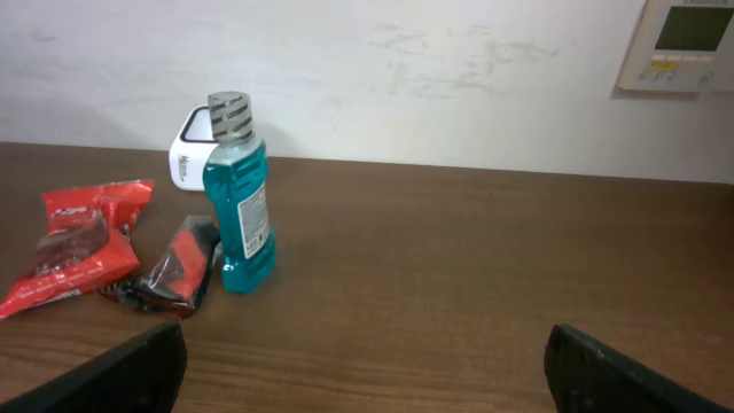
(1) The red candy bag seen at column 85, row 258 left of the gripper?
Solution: Yes.
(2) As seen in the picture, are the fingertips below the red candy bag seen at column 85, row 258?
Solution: Yes.
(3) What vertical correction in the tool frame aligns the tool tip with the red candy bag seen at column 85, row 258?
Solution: Down: 11 centimeters.
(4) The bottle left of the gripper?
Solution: Yes.
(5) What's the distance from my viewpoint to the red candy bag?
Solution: 32 centimeters.
